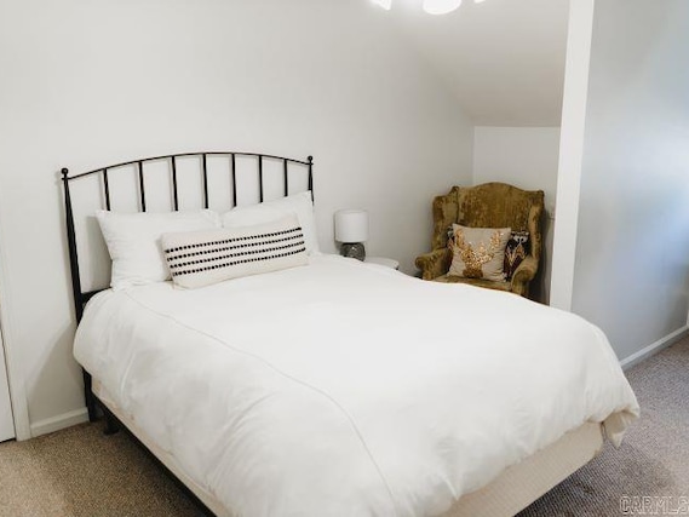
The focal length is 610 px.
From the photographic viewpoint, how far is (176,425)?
1.97 m

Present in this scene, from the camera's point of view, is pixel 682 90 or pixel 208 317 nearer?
pixel 208 317

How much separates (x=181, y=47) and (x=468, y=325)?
6.63ft

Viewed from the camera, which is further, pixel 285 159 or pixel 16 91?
pixel 285 159

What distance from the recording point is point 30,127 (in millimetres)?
2705

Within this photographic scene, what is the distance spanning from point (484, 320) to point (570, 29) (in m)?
1.56

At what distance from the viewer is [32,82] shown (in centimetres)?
269

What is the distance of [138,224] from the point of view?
2.85 meters

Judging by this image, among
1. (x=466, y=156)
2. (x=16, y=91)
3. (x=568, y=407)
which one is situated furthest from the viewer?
(x=466, y=156)

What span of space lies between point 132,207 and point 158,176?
0.21 metres

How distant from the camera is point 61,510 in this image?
2358 millimetres

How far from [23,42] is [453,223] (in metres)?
2.90

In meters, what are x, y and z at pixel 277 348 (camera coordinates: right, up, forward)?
(-0.22, -0.29, 2.00)

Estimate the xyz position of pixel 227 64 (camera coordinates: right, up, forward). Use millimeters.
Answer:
(-627, 1033, 3273)

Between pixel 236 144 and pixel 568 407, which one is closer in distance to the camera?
pixel 568 407

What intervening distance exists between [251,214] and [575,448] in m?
1.89

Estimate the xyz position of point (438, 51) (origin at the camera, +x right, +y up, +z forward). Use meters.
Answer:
(0.62, 1.36, 4.05)

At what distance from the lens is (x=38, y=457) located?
2750mm

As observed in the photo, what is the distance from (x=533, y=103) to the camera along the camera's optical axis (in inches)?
159

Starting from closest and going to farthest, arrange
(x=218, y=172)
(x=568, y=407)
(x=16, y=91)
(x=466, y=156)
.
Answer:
(x=568, y=407) → (x=16, y=91) → (x=218, y=172) → (x=466, y=156)

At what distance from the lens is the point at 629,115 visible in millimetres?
3217

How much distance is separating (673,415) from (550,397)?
1.42 m

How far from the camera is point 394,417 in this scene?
1670mm
